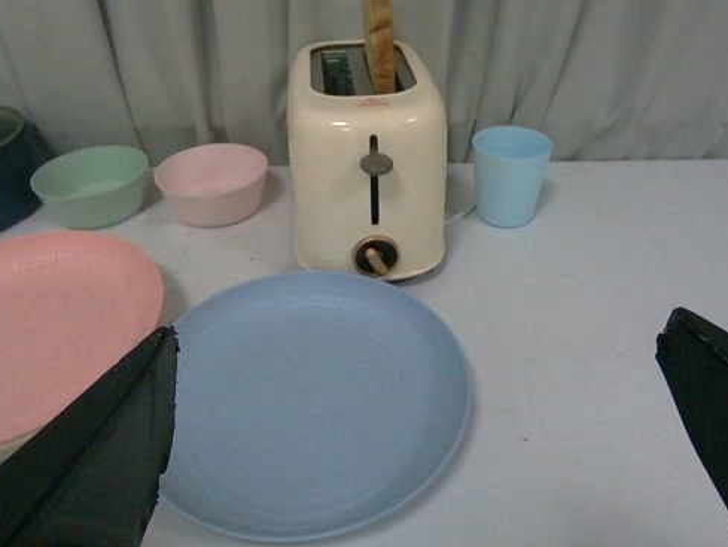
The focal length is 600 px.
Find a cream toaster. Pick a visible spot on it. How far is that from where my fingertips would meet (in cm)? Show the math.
Where the fingertips would meet: at (392, 331), depth ~ 10.0 cm
Cream toaster: at (366, 149), depth ~ 44.8 cm
Ahead = object depth - fingertip depth = 44.8 - 10.0 = 34.8 cm
Right of the fingertips ~ 0.8 cm
Down from the fingertips ~ -5.9 cm
Total distance = sqrt(ahead**2 + right**2 + down**2) = sqrt(34.8**2 + 0.8**2 + (-5.9)**2) = 35.3 cm
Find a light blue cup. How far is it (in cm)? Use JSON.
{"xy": [505, 167], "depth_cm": 55.9}
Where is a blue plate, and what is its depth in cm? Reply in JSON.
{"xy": [323, 385], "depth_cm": 42.3}
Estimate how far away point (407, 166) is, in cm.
45.8
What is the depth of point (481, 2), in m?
0.60
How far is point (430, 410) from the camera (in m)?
0.40
